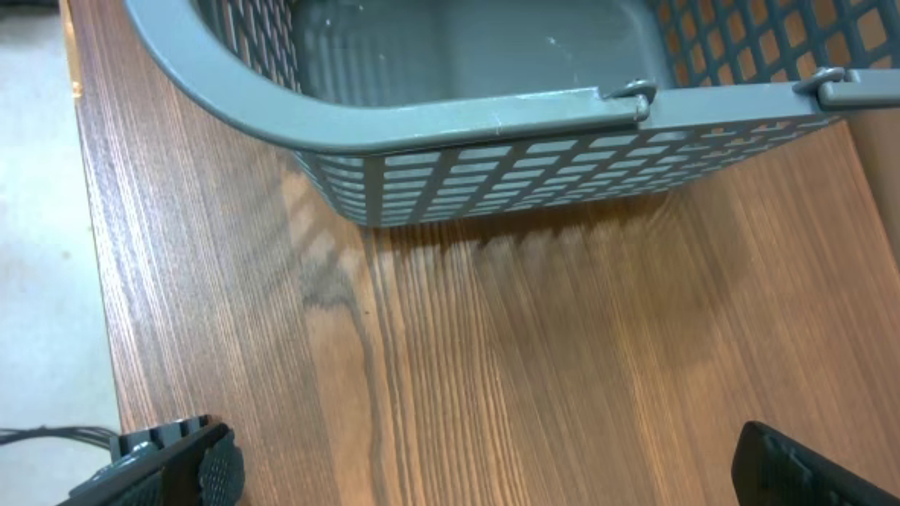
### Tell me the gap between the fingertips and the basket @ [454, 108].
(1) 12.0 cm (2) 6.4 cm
1

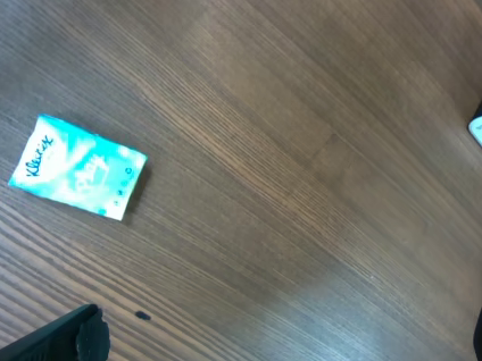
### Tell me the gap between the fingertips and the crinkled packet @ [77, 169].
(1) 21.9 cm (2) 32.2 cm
1

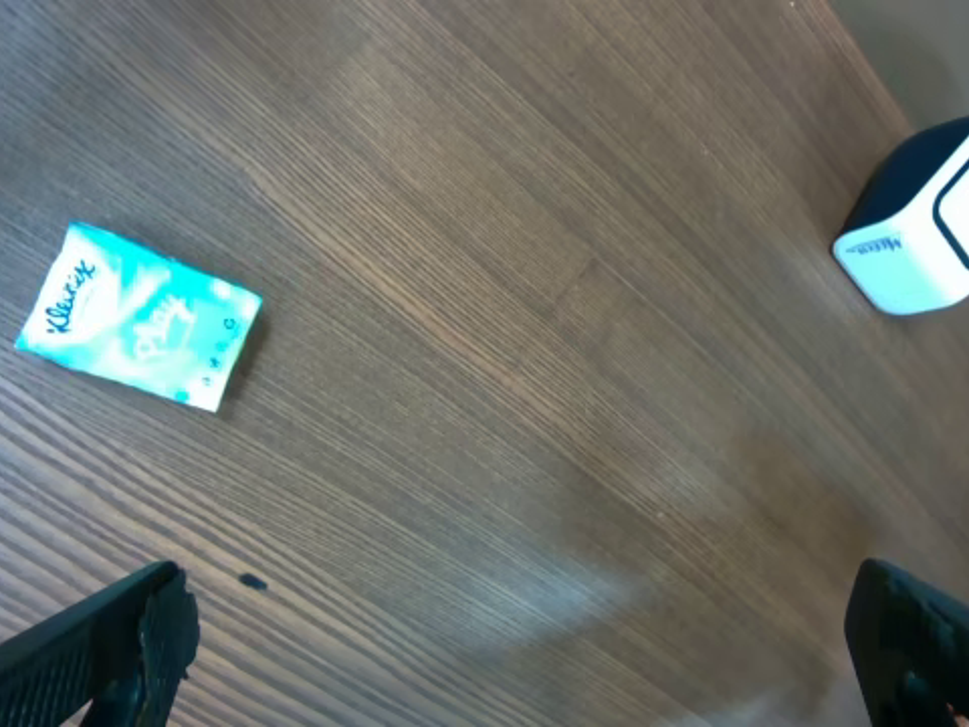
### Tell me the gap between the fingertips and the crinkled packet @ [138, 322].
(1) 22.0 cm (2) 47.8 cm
1

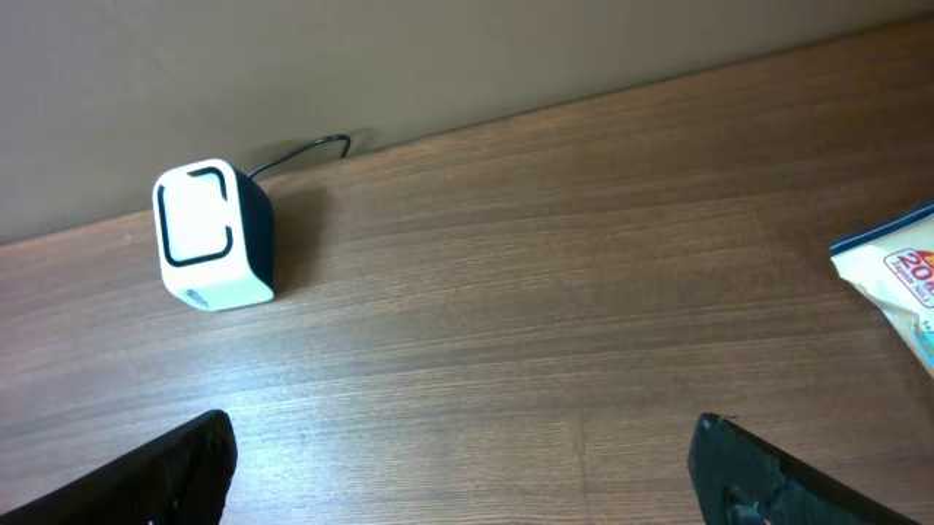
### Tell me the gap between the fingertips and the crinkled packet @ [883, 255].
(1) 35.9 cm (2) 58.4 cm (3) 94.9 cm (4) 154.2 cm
1

